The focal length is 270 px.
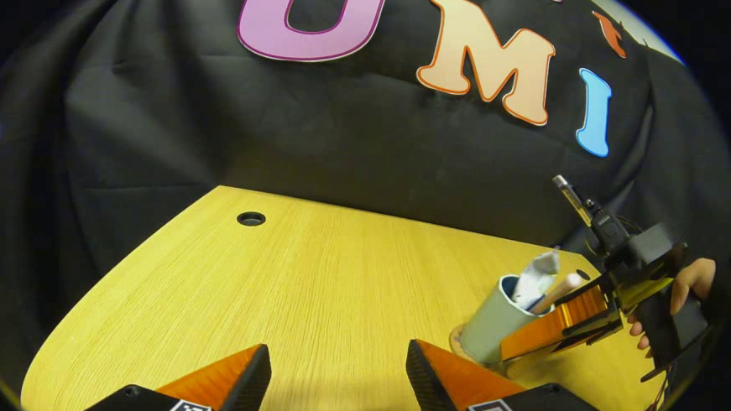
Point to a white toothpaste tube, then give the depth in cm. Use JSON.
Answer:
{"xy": [533, 278], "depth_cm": 25.3}

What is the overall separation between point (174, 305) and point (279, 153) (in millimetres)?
403

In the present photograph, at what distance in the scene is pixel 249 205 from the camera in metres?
0.52

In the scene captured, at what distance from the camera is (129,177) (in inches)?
17.08

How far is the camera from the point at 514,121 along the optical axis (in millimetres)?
519

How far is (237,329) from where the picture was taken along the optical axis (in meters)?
0.24

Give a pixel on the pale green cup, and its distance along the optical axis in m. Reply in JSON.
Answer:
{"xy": [492, 321], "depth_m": 0.255}

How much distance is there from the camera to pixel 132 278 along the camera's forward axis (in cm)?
24.0

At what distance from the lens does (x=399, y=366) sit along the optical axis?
244 millimetres

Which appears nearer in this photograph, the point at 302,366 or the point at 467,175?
the point at 302,366

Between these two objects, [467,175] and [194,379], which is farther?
[467,175]

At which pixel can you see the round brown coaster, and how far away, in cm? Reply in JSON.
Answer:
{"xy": [456, 341], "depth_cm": 29.6}

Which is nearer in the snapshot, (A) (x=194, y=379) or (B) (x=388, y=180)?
(A) (x=194, y=379)

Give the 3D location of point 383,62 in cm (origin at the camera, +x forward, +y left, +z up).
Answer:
(44.8, -4.1, 31.3)

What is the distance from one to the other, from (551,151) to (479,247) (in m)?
0.34

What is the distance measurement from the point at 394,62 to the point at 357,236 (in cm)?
39.2

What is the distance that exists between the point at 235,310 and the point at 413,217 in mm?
476

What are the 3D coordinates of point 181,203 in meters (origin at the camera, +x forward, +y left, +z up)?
(0.537, 0.438, 0.018)

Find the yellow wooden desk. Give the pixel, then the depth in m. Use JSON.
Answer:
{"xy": [307, 278], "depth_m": 0.354}

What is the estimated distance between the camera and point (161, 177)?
19.03 inches

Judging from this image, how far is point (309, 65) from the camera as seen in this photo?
0.44m
